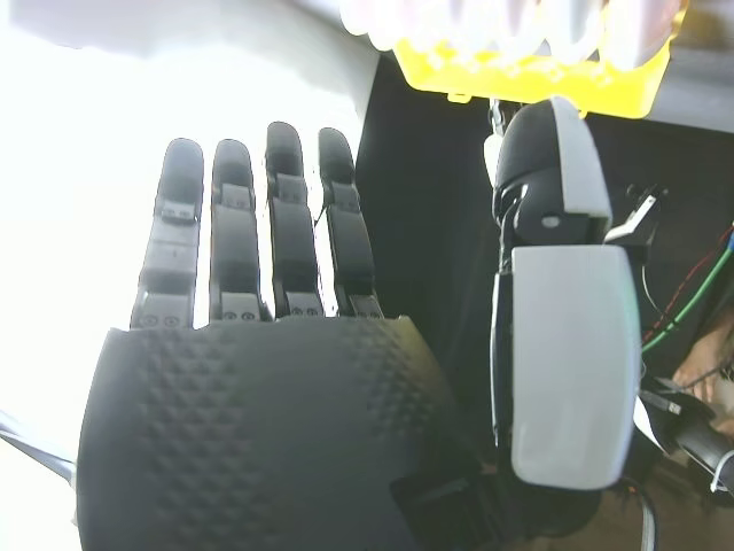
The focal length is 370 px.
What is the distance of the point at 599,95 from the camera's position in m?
0.411

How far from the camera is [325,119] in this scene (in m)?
0.634

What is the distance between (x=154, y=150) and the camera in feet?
1.426
